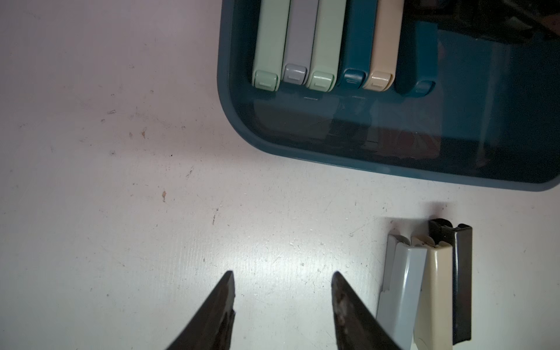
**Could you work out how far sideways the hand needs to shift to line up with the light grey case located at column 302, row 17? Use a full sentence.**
Compared with the fingertips, the light grey case located at column 302, row 17 sits off to the side by 0.022 m to the right.

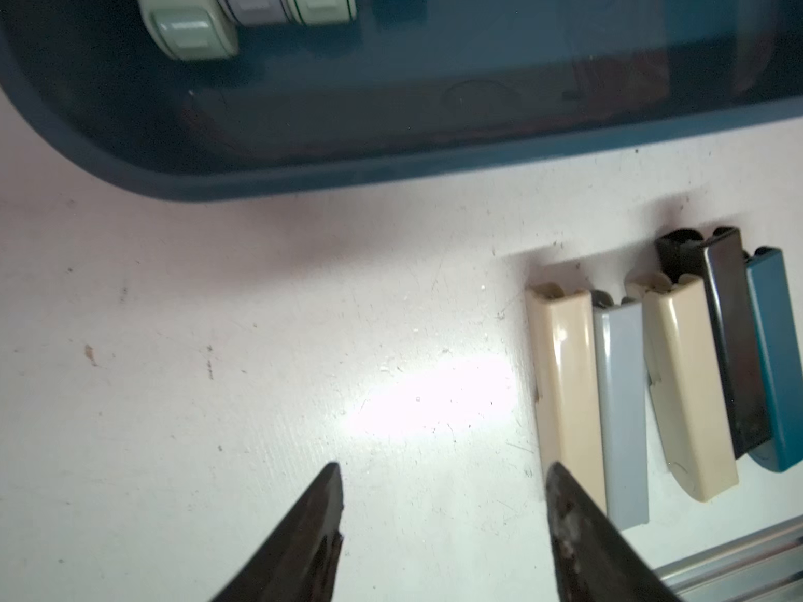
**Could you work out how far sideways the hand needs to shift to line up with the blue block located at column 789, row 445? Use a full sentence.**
Compared with the fingertips, the blue block located at column 789, row 445 sits off to the side by 0.218 m to the right.

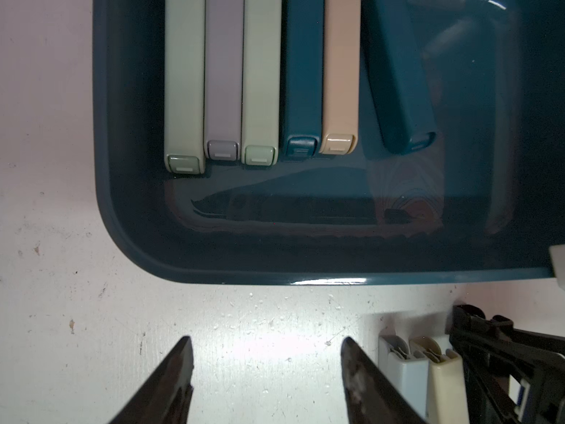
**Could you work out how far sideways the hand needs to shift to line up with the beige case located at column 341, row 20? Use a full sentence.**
Compared with the fingertips, the beige case located at column 341, row 20 sits off to the side by 0.059 m to the right.

